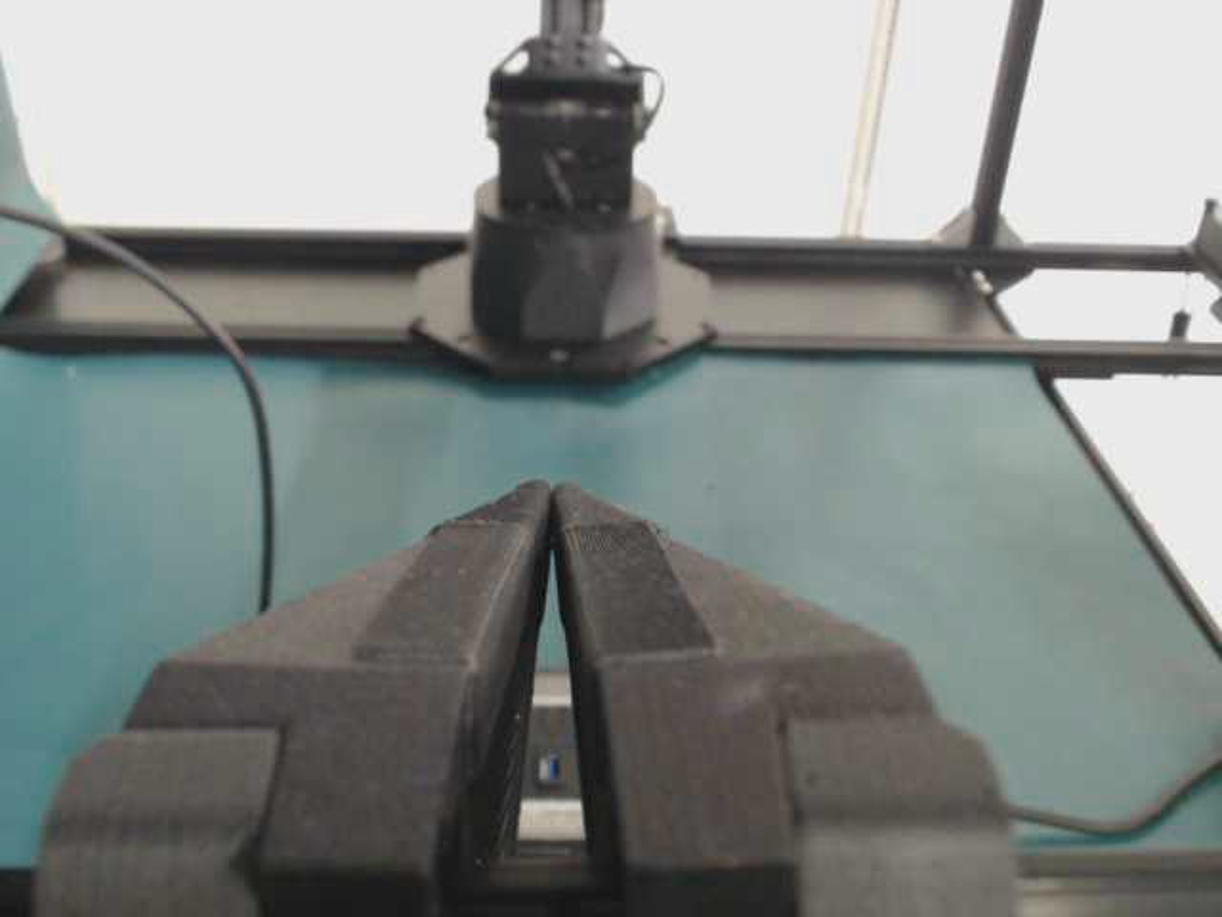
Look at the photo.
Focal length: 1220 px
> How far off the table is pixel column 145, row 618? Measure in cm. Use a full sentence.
Relative to the table, the height of pixel column 145, row 618 is 0.0 cm.
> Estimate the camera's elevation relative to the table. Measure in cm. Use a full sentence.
The lens's height over the table is 37.1 cm.
